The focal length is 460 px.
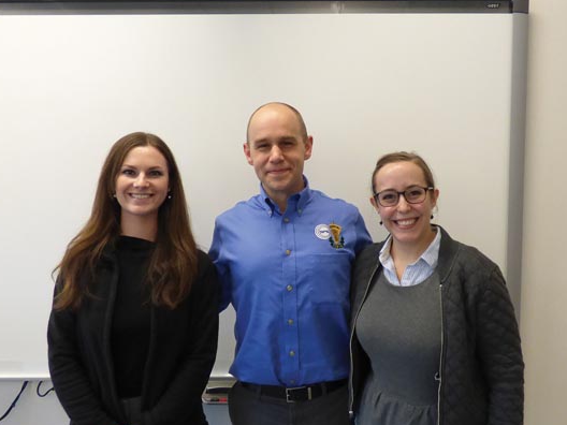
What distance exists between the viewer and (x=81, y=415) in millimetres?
1233

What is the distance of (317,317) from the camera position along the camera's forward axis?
128cm

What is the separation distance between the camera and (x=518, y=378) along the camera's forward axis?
3.45ft

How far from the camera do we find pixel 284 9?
5.16ft

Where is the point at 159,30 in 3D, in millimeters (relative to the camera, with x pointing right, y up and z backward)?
(-415, 620, -1617)

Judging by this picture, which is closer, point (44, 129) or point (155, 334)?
point (155, 334)

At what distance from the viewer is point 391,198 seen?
1.12 metres

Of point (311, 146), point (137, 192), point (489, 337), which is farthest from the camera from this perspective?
point (311, 146)

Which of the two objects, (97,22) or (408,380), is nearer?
(408,380)

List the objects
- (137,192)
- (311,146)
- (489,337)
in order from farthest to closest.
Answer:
(311,146)
(137,192)
(489,337)

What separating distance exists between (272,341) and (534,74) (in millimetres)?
1262

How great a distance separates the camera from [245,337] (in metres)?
1.34

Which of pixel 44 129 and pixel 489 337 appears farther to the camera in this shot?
pixel 44 129

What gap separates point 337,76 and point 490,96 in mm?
531

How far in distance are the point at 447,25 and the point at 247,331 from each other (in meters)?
1.19

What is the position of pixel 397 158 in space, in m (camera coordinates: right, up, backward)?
(0.29, 0.14, -1.13)

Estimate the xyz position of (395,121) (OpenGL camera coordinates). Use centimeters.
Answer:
(39, 31, -156)

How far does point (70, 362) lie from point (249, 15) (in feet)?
3.90

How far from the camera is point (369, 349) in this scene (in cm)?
115

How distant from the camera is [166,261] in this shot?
1.24m

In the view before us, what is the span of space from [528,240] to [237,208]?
1.04 m

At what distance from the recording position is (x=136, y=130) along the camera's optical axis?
1.65m

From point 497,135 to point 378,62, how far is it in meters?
0.48
